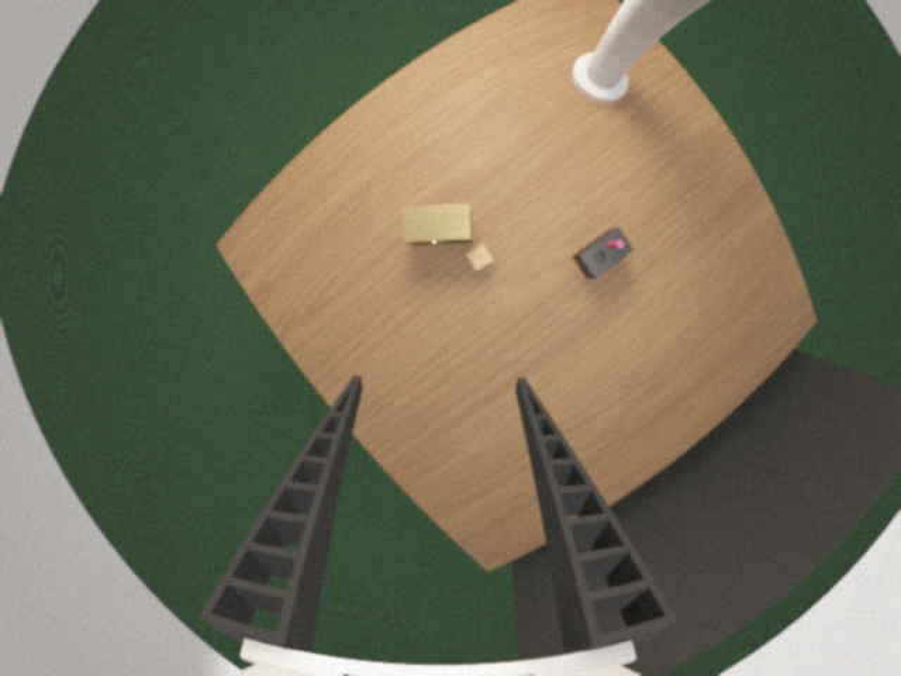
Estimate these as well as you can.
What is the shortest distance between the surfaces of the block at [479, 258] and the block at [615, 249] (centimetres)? 11.6 cm.
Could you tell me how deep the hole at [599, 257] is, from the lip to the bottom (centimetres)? 1.0 cm.
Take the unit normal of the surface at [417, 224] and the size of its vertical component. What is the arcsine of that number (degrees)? 90°.
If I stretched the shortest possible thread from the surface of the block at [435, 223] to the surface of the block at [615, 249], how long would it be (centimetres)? 14.7 cm.
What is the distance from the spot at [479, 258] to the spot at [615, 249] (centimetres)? 19.0 cm.
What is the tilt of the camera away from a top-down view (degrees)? 12°.
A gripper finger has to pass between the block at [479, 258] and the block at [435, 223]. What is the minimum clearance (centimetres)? 1.0 cm.
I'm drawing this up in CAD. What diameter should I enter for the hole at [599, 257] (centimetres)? 1.8 cm.
